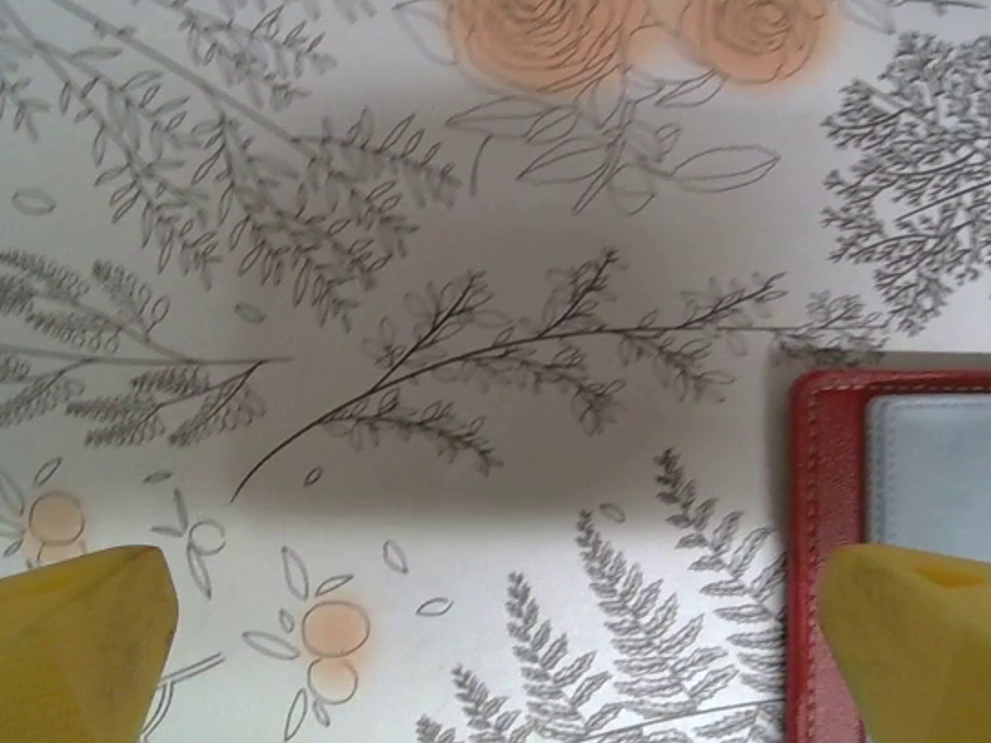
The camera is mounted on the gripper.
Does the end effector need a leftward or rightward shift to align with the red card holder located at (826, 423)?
right
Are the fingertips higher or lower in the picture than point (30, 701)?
higher
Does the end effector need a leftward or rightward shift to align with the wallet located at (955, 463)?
right
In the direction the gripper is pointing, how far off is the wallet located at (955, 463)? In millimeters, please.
41
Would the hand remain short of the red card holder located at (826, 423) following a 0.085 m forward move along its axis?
no
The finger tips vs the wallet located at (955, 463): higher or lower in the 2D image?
lower
